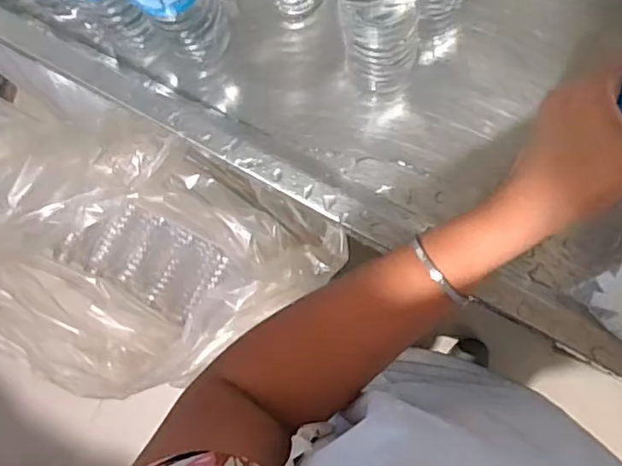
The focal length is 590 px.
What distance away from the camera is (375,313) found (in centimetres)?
36.3

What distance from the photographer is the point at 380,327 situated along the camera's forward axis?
36.5 cm

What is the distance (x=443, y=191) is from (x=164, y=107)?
25.2 cm

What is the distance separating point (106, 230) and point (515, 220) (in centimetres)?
80.5

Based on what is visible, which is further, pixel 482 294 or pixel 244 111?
pixel 244 111

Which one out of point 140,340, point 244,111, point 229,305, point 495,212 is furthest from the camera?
point 140,340

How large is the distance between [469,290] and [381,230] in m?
0.16

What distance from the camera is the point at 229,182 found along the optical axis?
818 mm

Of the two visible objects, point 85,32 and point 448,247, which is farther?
point 85,32

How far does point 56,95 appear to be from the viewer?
932 mm

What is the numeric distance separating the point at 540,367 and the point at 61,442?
1.37 m

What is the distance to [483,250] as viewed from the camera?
0.34 meters

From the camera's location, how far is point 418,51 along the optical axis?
0.51 metres

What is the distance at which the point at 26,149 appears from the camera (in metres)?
0.88

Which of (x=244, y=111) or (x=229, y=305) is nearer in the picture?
(x=244, y=111)

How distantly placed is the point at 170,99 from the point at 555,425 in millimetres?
405

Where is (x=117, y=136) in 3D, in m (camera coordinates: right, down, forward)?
(-0.259, -0.126, 0.816)

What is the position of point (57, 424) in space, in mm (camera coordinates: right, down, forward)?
(-743, 566, 1717)

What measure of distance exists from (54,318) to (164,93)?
1.655ft

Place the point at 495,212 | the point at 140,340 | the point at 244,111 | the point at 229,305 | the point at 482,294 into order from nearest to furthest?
the point at 495,212 < the point at 482,294 < the point at 244,111 < the point at 229,305 < the point at 140,340

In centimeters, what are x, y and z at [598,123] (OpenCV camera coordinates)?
(15.8, -5.9, 32.7)

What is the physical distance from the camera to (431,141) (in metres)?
0.53

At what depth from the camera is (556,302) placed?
464 millimetres
